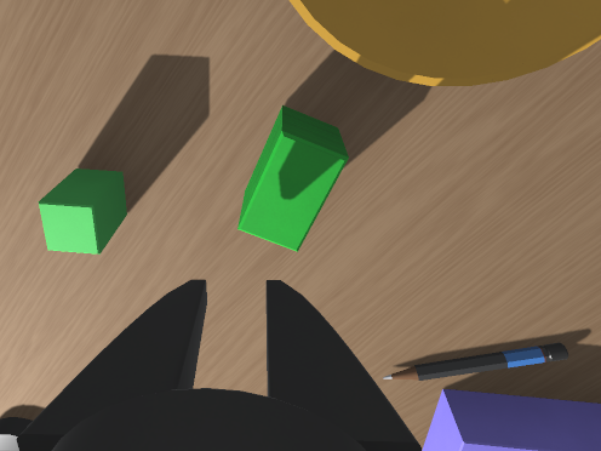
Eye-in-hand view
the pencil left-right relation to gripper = right
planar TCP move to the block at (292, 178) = 21 millimeters right, then 39 millimeters up
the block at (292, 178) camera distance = 160 millimeters
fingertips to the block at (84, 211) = 65 millimeters left, then 20 millimeters up, then 24 millimeters forward
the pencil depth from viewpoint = 231 millimeters
